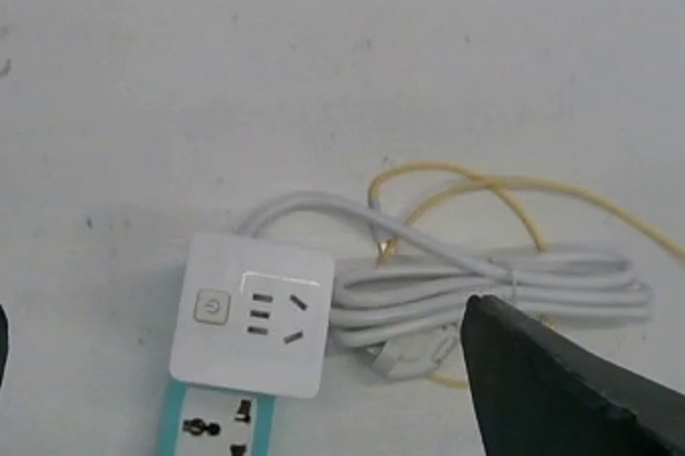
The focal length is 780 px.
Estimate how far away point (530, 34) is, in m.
0.449
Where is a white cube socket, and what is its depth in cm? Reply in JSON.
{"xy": [251, 333], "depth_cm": 29.7}
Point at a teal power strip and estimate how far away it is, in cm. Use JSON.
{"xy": [212, 445], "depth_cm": 34.3}
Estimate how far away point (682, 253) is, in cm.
43.4
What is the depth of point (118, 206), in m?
0.389
